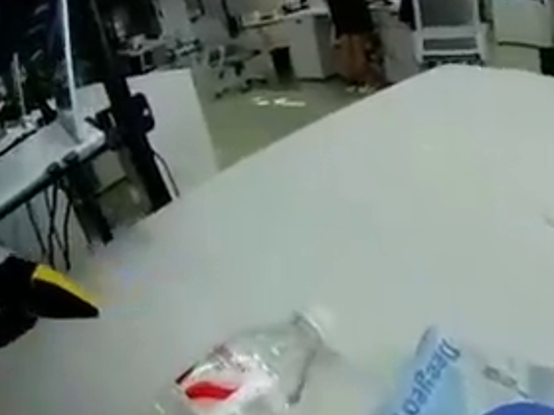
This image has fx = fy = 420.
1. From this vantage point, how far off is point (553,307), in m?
about 0.27 meters
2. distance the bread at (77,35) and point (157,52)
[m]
not found
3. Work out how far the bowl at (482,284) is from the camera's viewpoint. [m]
bowl not found
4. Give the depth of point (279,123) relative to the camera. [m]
about 3.26 meters
